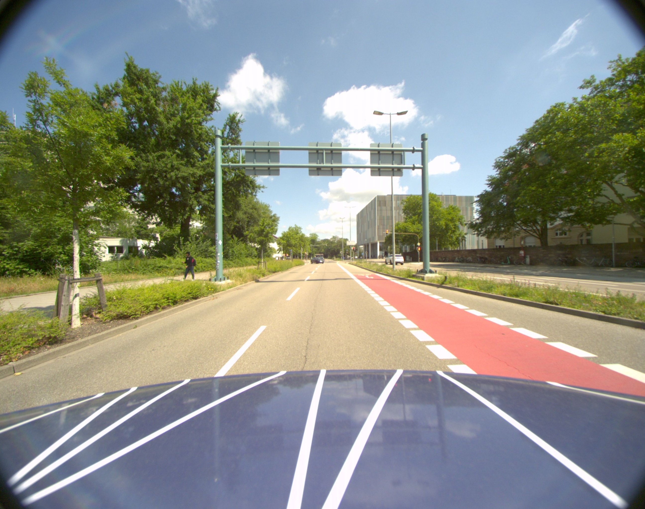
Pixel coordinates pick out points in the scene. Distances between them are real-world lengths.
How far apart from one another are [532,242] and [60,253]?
201 ft

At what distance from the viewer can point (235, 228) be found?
35.6 meters

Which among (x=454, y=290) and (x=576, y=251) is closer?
(x=454, y=290)

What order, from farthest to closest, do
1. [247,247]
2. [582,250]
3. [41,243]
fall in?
1. [247,247]
2. [582,250]
3. [41,243]

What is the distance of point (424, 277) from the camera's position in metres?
11.5

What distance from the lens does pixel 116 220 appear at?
5212 mm

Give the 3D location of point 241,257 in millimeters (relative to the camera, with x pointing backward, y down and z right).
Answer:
(-29158, 61, -10582)

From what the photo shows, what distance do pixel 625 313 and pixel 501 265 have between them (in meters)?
29.0

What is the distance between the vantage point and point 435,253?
151 feet

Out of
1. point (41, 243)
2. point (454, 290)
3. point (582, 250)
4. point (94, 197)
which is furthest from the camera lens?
point (582, 250)

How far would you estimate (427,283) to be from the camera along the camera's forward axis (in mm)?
10806

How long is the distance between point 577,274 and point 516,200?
10.0 metres

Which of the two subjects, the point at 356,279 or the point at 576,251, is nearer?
the point at 356,279

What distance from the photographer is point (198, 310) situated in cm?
736

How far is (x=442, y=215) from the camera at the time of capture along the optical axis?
48644 mm

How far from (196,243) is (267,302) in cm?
1726

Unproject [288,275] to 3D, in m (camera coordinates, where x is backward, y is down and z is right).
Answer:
(-19.90, 1.58, -3.08)

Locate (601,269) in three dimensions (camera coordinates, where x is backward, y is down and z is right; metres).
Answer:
(-19.48, 1.04, 23.88)

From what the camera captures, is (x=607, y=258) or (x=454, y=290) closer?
(x=454, y=290)

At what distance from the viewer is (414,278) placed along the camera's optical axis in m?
12.3

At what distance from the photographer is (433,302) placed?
730cm

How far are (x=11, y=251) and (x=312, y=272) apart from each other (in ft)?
58.7

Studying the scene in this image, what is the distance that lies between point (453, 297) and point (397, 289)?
2493mm
